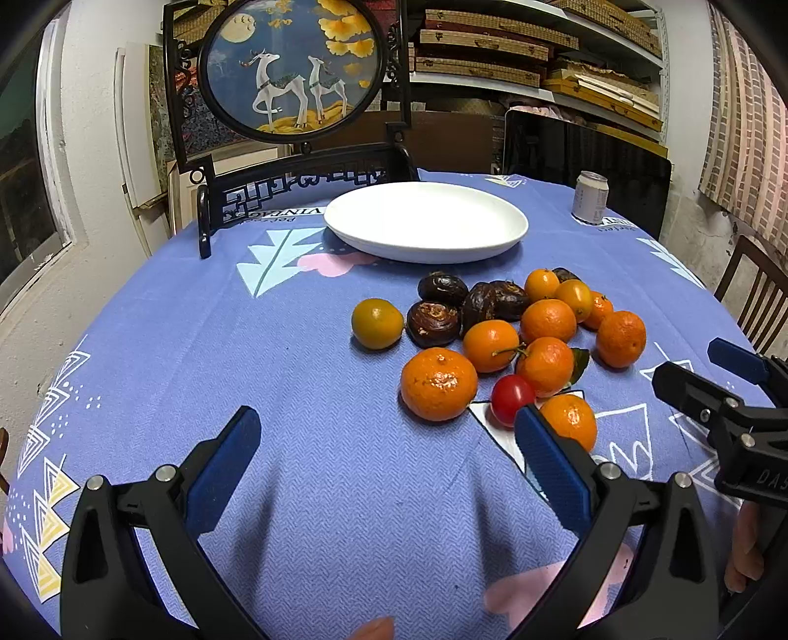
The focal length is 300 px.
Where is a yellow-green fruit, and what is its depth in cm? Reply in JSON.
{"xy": [376, 321], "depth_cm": 20.6}
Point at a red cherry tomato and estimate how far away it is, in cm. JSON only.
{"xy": [512, 392], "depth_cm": 16.1}
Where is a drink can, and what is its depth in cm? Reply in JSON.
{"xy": [592, 189], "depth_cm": 40.8}
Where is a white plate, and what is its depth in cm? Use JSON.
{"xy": [428, 223], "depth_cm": 39.2}
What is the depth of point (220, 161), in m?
1.03
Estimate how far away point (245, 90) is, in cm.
31.1
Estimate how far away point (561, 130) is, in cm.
88.3
